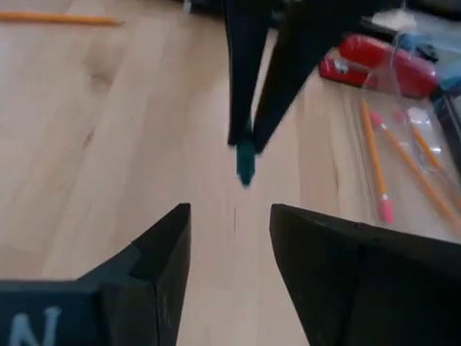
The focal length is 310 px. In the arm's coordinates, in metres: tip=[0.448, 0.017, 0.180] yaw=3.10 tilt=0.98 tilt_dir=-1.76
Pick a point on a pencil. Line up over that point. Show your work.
Pencil: pixel (438, 202)
Spot straight below the gripper: (167, 318)
Error right in the image ≈ 0.334 m
Error up in the image ≈ 0.146 m
Image right, in the arm's axes = (cos(yaw), sin(yaw)) = (cos(3.10), sin(3.10)) = (-0.999, 0.042)
Image up, in the arm's axes = (-sin(yaw), cos(yaw)) = (-0.042, -0.999)
Move = error right * image right + error up * image up = 0.334 * (-0.999, 0.042) + 0.146 * (-0.042, -0.999) = (-0.340, -0.132) m
New position = tip + move = (0.448, 0.017) + (-0.340, -0.132) = (0.108, -0.115) m
Distance to move = sqrt((-0.340)^2 + (-0.132)^2) = 0.365 m
Lined up before the move (within 0.02 m)? 0.365 >= 0.02, so no
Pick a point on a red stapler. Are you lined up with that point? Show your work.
Red stapler: pixel (366, 53)
Spot straight below the gripper: (167, 318)
Error right in the image ≈ 0.252 m
Error up in the image ≈ 0.344 m
Image right, in the arm's axes = (cos(yaw), sin(yaw)) = (cos(3.10), sin(3.10)) = (-0.999, 0.042)
Image up, in the arm's axes = (-sin(yaw), cos(yaw)) = (-0.042, -0.999)
Move = error right * image right + error up * image up = 0.252 * (-0.999, 0.042) + 0.344 * (-0.042, -0.999) = (-0.266, -0.333) m
New position = tip + move = (0.448, 0.017) + (-0.266, -0.333) = (0.182, -0.316) m
Distance to move = sqrt((-0.266)^2 + (-0.333)^2) = 0.426 m
Lined up (within 0.02 m)? 0.426 >= 0.02, so no
